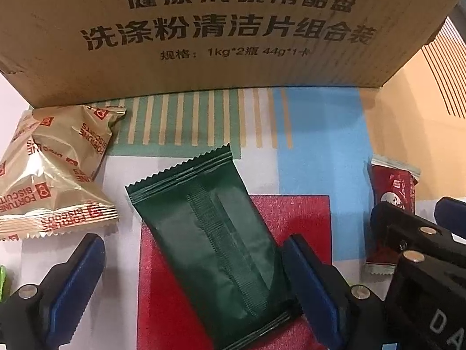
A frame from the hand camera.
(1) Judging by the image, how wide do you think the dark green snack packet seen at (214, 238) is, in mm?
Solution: About 47 millimetres
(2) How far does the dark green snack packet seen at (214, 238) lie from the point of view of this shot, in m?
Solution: About 0.118 metres
